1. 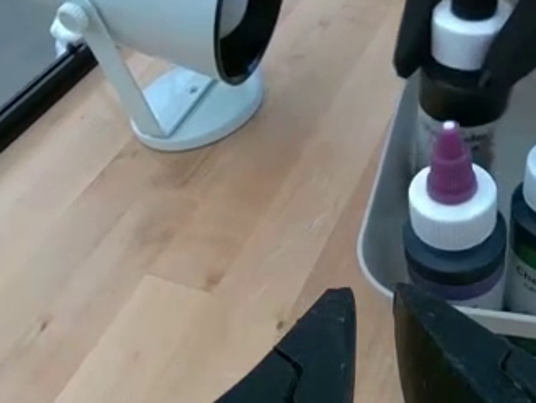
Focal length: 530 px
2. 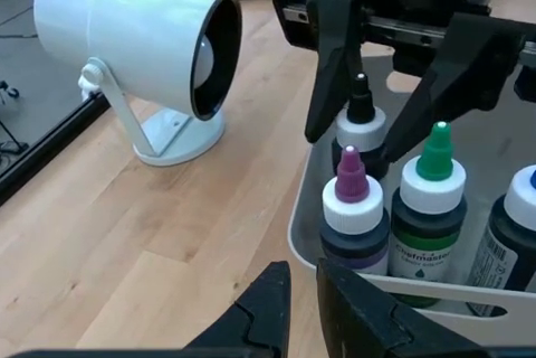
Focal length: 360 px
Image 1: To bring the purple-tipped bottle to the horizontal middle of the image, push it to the left.
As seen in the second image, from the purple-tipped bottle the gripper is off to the left.
